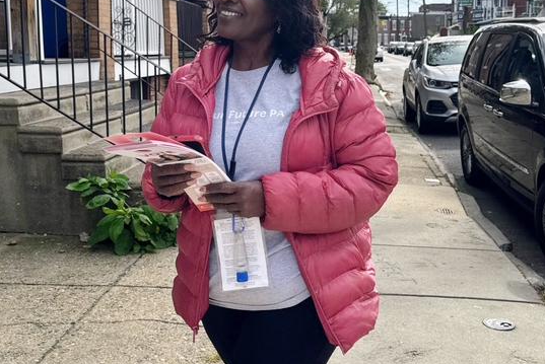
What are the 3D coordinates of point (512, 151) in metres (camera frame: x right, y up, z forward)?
(2.05, 0.26, 6.36)

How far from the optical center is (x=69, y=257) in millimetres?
5380

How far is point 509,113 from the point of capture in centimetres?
642

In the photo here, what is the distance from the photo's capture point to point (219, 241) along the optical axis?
2089 mm

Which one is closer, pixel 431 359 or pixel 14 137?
pixel 431 359

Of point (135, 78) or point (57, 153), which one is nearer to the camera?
point (57, 153)

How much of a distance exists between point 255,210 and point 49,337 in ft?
7.93

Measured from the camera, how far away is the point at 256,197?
196 cm

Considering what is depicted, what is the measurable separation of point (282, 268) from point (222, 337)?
31 cm

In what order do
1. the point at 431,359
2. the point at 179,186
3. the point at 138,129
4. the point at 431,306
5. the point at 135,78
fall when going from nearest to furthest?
the point at 179,186 < the point at 431,359 < the point at 431,306 < the point at 138,129 < the point at 135,78

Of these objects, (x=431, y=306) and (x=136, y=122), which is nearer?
(x=431, y=306)

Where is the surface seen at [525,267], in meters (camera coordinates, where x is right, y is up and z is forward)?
(1.81, -0.61, 5.33)

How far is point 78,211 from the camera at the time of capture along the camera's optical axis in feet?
19.0

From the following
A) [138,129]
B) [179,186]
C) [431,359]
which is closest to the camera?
[179,186]

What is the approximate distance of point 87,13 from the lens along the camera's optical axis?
9.08m

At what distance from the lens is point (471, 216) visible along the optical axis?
23.0ft

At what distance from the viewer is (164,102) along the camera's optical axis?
2.36 meters

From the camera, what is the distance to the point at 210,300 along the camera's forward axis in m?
2.18

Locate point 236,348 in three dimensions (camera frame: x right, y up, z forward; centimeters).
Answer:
(-10, -46, 209)

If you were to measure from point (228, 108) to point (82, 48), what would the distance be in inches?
295

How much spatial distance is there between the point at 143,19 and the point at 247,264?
9.81m

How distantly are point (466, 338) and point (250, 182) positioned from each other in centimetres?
244

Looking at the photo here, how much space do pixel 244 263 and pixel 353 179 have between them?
0.38m
